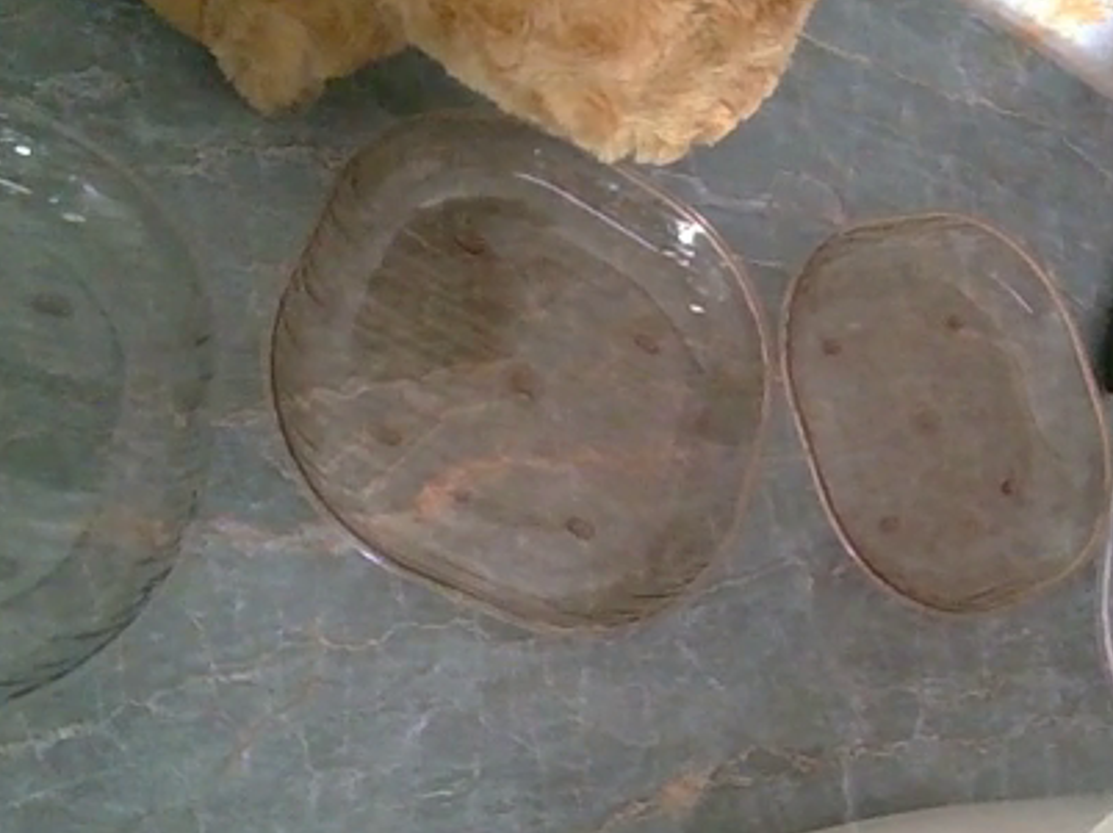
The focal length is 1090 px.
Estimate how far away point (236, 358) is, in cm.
28.4
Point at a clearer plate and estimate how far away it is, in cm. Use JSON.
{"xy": [519, 374], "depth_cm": 32.3}
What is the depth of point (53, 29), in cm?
27.7
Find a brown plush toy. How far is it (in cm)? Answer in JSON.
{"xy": [624, 6], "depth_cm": 22.3}
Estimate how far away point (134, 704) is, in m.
0.258
